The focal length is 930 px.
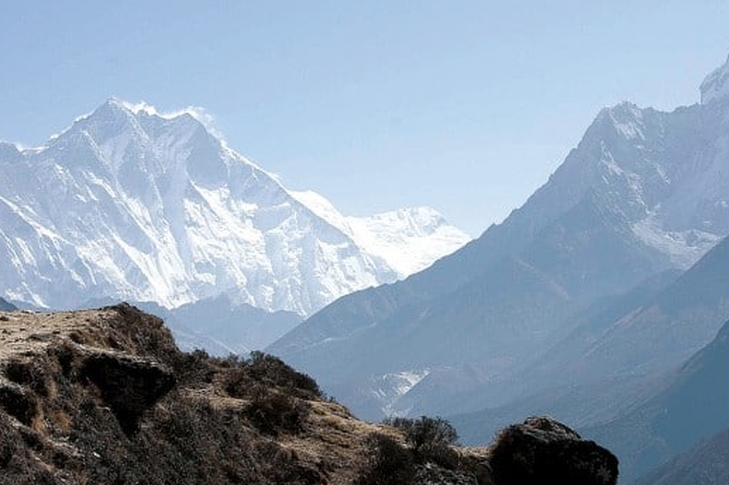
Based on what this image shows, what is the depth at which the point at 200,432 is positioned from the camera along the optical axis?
720 inches

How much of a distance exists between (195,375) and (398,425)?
6414 millimetres

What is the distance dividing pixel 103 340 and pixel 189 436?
309 cm

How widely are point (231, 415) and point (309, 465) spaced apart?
209 centimetres

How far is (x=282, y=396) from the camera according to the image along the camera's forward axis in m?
23.0

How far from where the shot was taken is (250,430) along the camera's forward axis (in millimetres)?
20650

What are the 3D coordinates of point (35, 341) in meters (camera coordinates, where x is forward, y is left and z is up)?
(16.62, 5.92, -1.79)

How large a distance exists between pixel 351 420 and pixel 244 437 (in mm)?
5988

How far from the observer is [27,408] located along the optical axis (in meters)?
14.0

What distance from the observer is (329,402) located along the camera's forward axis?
91.5ft

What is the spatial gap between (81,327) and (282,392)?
257 inches

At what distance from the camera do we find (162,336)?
22.9 m

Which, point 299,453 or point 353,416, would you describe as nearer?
point 299,453

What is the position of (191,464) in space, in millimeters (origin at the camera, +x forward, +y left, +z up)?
(16827, 3167, -4057)

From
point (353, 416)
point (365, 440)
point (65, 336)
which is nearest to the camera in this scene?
point (65, 336)

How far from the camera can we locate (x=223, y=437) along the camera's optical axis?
1890 centimetres

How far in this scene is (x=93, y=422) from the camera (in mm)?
15424

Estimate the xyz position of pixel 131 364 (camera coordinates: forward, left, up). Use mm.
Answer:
(17355, 4370, -2293)

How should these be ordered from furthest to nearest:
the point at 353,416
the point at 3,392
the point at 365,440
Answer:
the point at 353,416
the point at 365,440
the point at 3,392

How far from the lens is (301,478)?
19643 mm

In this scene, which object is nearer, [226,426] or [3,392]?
[3,392]

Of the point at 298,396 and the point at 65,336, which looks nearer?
the point at 65,336

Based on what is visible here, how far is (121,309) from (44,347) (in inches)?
234
